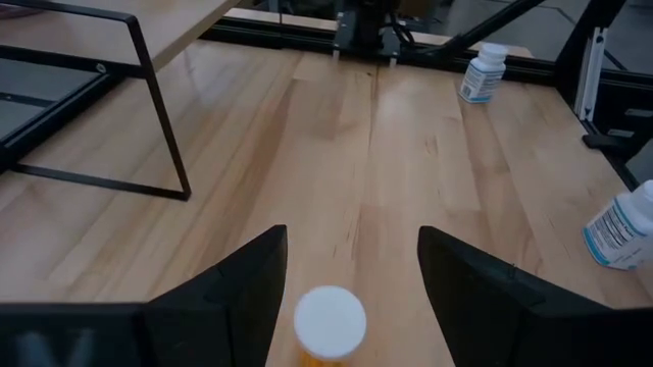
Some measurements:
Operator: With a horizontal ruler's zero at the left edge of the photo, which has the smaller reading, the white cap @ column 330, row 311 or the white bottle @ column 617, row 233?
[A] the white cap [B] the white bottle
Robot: A
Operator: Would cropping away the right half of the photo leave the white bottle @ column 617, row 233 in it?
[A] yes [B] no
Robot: B
